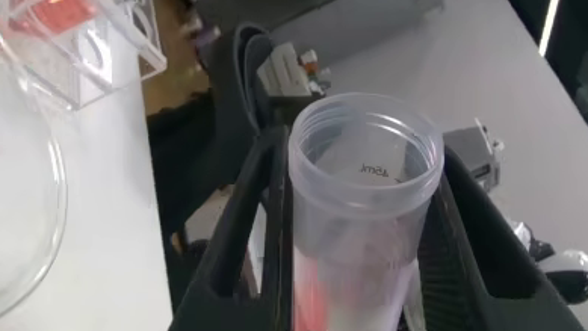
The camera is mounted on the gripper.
the point at 138,254–the point at 566,29 distance (meters)	4.50
extra camera distance the point at 458,56 compared to the point at 138,254 (meters)	3.11
nearer the camera, the point at 505,65 or the point at 566,29	point at 505,65
the point at 358,65 camera depth (meters)	3.67
the point at 290,62 depth (meters)	3.25
the point at 466,40 range from camera (meters)	3.47
